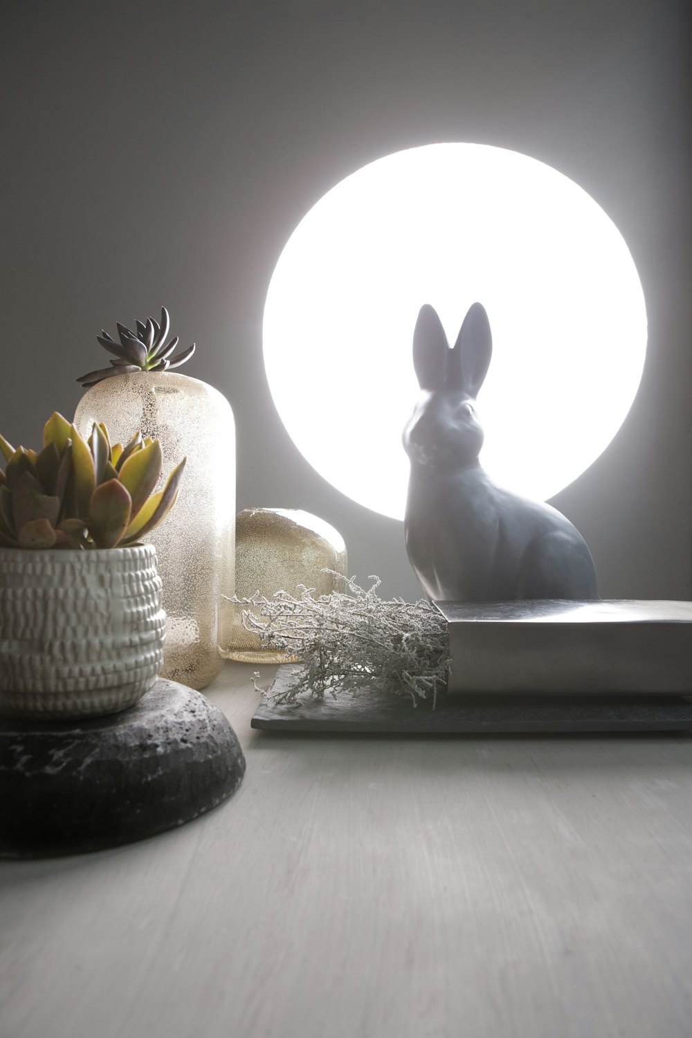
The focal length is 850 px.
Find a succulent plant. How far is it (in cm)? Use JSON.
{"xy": [139, 350], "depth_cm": 61.4}
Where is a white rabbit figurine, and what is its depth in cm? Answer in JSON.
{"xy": [466, 498], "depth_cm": 64.8}
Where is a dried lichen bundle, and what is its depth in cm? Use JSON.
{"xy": [353, 639], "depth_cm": 55.0}
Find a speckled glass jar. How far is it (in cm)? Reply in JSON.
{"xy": [193, 508], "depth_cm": 61.4}
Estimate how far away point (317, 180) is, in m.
0.96
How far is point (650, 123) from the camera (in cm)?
95.9
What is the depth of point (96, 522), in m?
0.43
